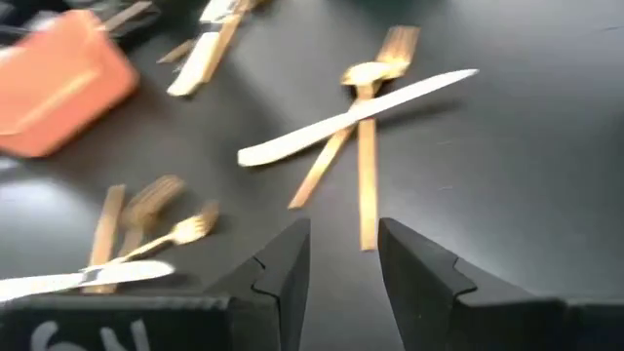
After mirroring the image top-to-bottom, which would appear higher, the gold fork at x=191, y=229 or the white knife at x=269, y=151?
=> The gold fork
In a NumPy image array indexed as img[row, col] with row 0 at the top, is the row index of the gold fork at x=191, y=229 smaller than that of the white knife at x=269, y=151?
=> No
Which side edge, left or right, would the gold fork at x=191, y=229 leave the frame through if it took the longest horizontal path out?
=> Right
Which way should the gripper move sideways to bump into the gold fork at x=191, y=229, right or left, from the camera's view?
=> Left
